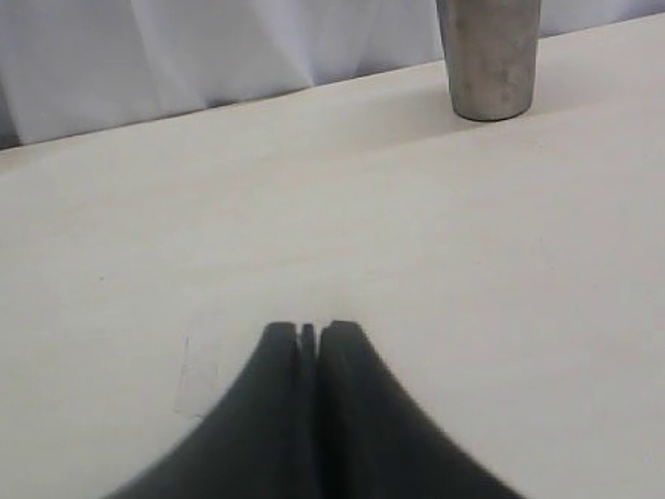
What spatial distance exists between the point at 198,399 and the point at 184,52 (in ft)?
1.16

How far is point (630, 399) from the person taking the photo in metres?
0.33

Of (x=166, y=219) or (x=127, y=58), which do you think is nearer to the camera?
(x=166, y=219)

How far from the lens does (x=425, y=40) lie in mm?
666

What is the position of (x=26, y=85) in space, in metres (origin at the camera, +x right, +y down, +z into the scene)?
(-0.259, -0.139, 0.628)

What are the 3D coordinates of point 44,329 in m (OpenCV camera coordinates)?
(-0.169, 0.047, 0.443)

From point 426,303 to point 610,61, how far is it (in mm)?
328

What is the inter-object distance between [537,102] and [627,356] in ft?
0.91

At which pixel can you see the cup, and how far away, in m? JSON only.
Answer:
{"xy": [492, 5], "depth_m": 0.504}

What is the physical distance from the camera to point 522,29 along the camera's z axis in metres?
0.52

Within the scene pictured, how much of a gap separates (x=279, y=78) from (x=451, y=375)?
14.87 inches

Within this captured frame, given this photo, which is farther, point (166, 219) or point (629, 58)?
point (629, 58)

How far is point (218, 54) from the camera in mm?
634

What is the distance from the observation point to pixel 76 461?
356 millimetres

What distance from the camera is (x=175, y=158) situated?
0.60 meters

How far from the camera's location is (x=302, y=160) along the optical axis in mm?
561

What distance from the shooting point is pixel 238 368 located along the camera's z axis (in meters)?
0.39

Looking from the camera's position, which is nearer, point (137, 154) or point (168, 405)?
point (168, 405)
